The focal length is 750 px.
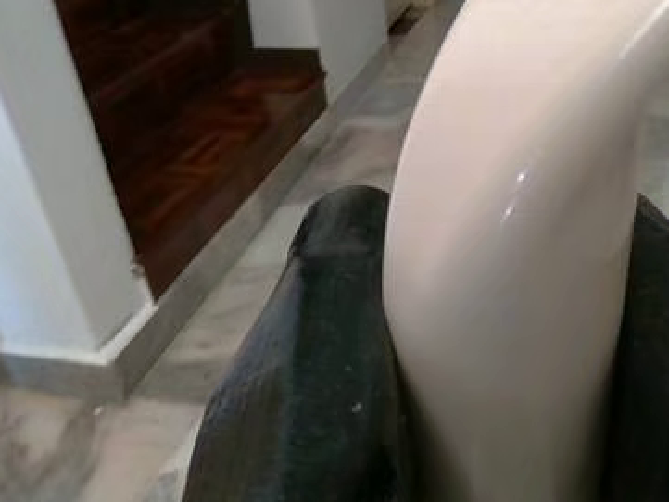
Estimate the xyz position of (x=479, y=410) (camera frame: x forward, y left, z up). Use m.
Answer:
(0.062, -0.012, -0.013)

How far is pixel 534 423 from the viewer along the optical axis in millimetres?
63

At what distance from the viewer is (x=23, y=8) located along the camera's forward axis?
3.292 feet

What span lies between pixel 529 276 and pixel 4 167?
3.612 feet

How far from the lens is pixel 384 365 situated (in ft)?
0.204

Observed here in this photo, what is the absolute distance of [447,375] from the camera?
61 mm

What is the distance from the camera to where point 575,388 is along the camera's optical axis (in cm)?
6.2

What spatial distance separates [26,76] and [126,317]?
425mm

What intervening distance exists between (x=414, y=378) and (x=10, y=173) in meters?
1.092

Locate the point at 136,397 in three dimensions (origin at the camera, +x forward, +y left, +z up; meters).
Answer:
(1.269, 0.321, -0.238)

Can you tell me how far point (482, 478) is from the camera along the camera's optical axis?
0.217ft

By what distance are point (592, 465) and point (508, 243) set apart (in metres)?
0.027

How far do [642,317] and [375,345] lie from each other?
0.024 m

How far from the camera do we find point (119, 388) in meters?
1.247

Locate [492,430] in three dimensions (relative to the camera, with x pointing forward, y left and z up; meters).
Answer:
(0.063, -0.013, -0.015)

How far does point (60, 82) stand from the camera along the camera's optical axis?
1.070 m

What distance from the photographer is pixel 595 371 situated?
0.203 ft
